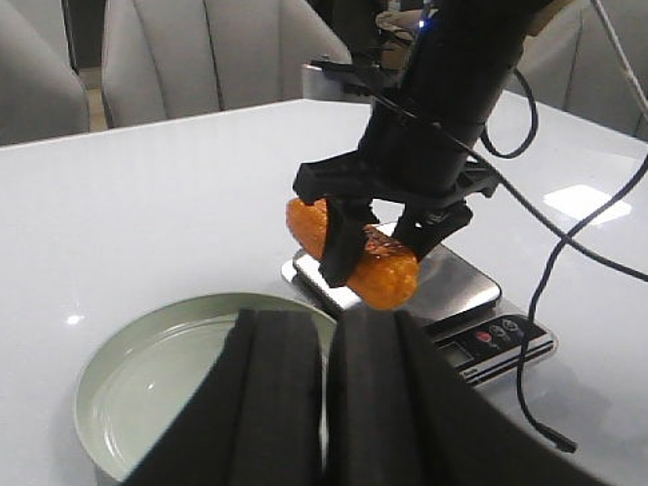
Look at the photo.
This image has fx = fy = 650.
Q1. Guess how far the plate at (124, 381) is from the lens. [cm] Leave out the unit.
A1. 46.8

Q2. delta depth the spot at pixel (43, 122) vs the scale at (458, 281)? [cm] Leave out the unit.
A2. 49.8

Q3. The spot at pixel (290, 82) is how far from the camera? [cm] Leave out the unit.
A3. 128.6

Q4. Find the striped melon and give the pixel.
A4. no striped melon in this image

